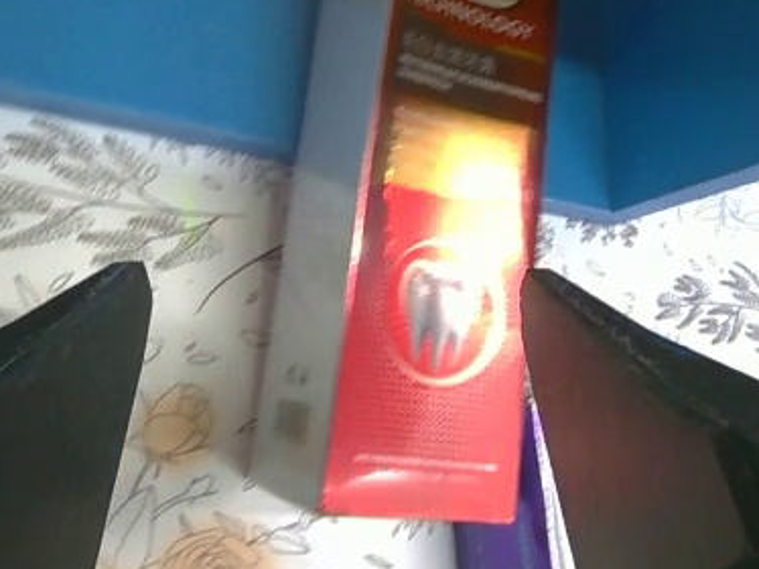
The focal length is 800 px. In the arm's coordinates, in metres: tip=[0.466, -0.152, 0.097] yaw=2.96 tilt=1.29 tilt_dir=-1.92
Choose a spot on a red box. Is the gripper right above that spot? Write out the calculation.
Red box: at (392, 366)
Where the gripper would land: (197, 346)
Gap right in the picture: about 0.031 m
Gap up in the picture: about -0.010 m
Picture right, in the arm's axes = (cos(yaw), sin(yaw)) = (cos(2.96), sin(2.96)) = (-0.984, 0.181)
Picture up, in the arm's axes = (-sin(yaw), cos(yaw)) = (-0.181, -0.984)
Move = gap right * picture right + gap up * picture up = 0.031 * (-0.984, 0.181) + (-0.010) * (-0.181, -0.984) = (-0.029, 0.015) m
New position = tip + move = (0.466, -0.152) + (-0.029, 0.015) = (0.437, -0.137) m
Length of the move = sqrt((-0.029)^2 + 0.015^2) = 0.033 m
Lined up (within 0.02 m)? 0.033 >= 0.02, so no
